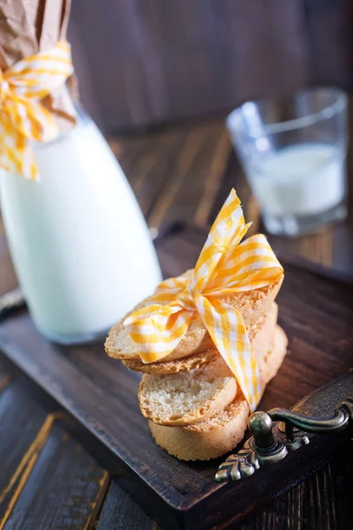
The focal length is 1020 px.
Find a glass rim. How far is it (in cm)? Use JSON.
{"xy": [295, 121], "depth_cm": 64.6}
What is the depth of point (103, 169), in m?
0.520
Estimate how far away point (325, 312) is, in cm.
51.6
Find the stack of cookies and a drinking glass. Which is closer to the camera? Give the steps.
Stack of cookies: at (202, 380), depth: about 44.7 cm
Drinking glass: at (296, 158), depth: about 66.0 cm
Depths: 44.7 < 66.0
Answer: stack of cookies
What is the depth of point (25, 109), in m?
0.488
